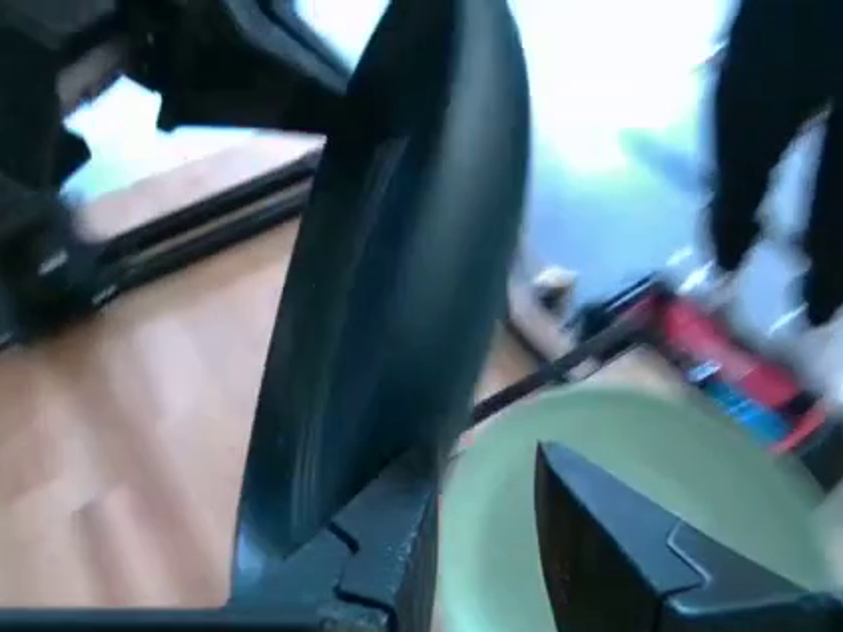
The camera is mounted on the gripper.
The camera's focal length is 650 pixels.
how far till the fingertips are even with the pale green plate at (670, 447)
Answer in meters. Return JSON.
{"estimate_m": 0.223}
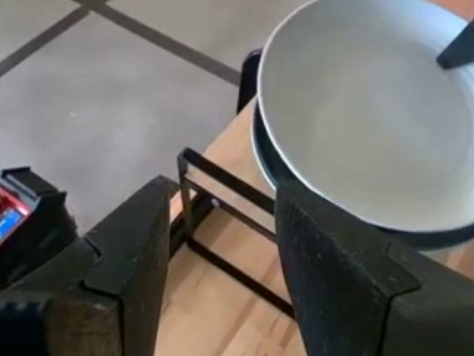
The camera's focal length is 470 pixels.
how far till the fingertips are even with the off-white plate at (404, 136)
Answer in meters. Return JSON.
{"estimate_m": 0.245}
